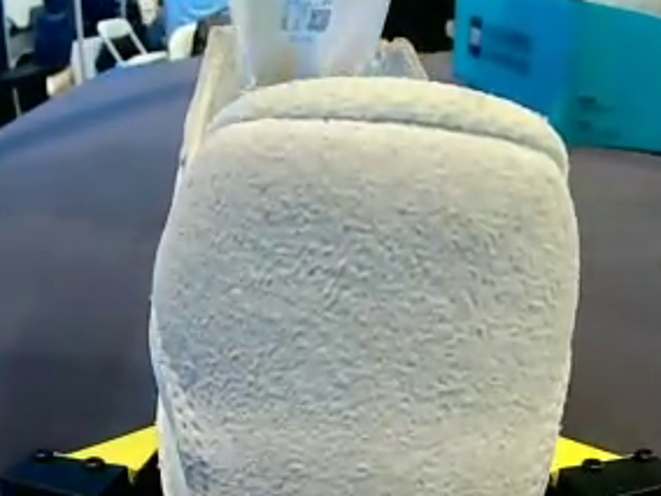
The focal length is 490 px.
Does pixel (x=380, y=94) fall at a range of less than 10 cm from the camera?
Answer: yes
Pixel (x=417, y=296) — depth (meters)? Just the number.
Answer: 0.061
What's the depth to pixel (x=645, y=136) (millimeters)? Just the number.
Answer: 400
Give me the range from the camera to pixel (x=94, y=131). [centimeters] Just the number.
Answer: 47.4
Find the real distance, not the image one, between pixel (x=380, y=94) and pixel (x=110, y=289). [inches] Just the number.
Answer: 7.8
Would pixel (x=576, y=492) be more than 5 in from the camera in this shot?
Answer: no
